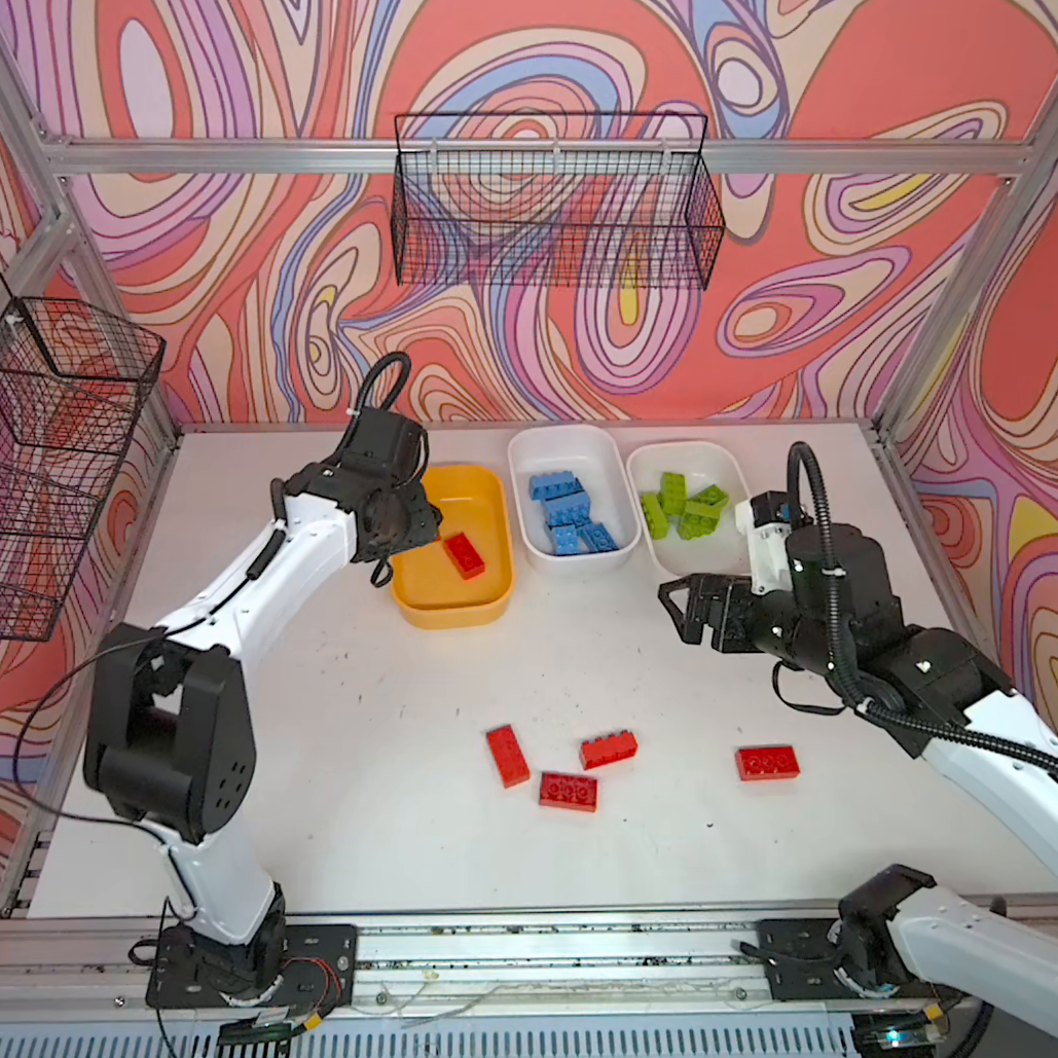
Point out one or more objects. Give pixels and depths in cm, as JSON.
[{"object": "aluminium rail at front", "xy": [440, 998], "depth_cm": 73.7}]
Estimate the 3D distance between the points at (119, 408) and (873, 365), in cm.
109.8
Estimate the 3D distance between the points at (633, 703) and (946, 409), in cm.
67.8
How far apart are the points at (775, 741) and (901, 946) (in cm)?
28.9
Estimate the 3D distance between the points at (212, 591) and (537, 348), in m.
0.77
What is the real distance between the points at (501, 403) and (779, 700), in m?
0.73
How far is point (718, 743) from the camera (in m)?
0.90
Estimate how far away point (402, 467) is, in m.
0.74
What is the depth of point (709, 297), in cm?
112.4
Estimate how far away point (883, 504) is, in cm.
116.2
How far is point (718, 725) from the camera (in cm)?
91.4
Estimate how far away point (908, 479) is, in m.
1.25
